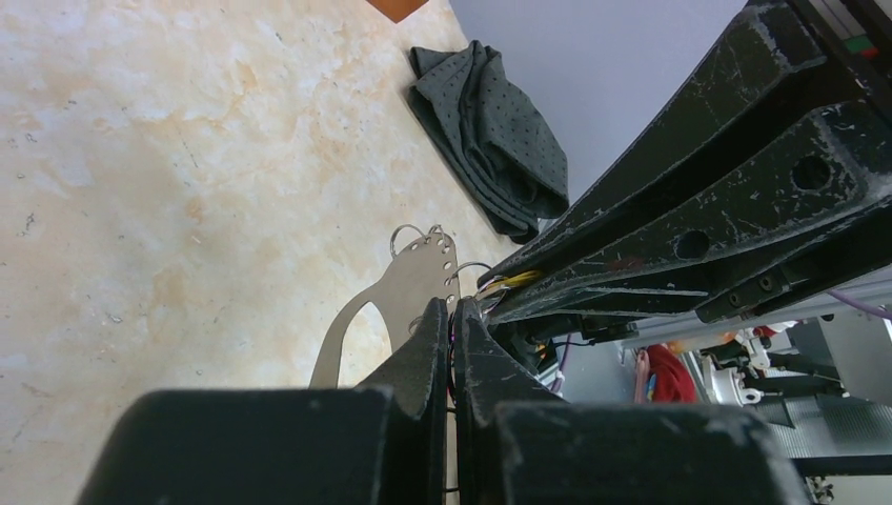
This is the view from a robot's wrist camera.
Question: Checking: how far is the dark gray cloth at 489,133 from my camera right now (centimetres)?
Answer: The camera is 51.7 cm from the dark gray cloth at 489,133.

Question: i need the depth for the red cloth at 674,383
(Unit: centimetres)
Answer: It's 77.1 cm away.

